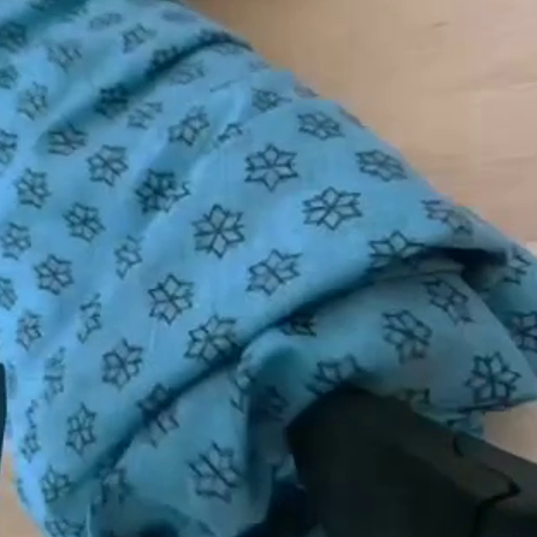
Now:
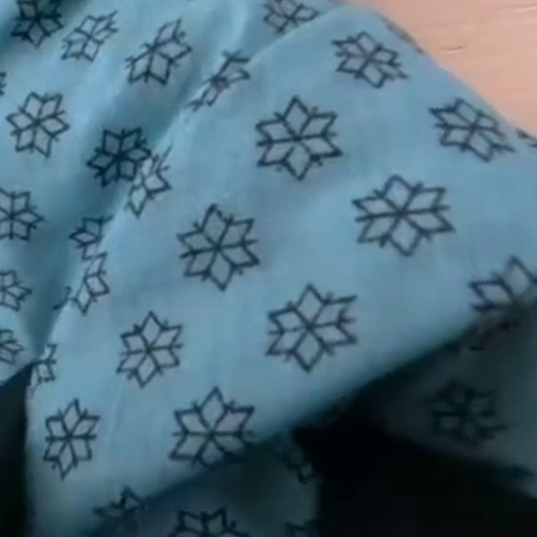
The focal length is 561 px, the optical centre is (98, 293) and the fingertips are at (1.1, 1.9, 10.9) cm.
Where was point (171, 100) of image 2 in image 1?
[194, 154]
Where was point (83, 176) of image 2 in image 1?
[133, 201]
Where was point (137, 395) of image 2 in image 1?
[166, 329]
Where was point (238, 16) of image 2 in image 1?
[239, 103]
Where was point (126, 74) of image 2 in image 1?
[167, 137]
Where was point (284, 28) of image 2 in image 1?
[267, 109]
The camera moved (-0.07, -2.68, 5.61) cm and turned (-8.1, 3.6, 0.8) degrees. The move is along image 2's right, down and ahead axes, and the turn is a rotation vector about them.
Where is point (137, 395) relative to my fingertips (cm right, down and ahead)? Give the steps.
Same point in image 1: (166, 329)
Lens distortion: small
Corrected for the turn = (166, 329) rotated by (8.1, -3.6, -0.8) degrees = (130, 249)
Shift in y = 249 - 395 = -146 px
Pixels from centre = 249 - 293 = -44 px
Depth = (focal length × move down - pixels from centre × move ahead) / shift = (561 × (-2.68) - (-44) × 5.61) / (-146) = (-1503.48 - (-246.84)) / (-146) = -1256.64 / (-146) = 8.6 cm
Right of the camera = (x - centre x) × depth / focal length = (137 - 98) × 8.6 / 561 = 0.6 cm
Down from the camera = (y - centre y) × depth / focal length = (395 - 293) × 8.6 / 561 = 1.6 cm
Offset = (right, down, depth) - fingertips = (0.6, 1.6, 8.6) - (1.1, 1.9, 10.9) = (-0.5, -0.3, -2.3) cm
Would the fingertips close on that exact spot? maybe
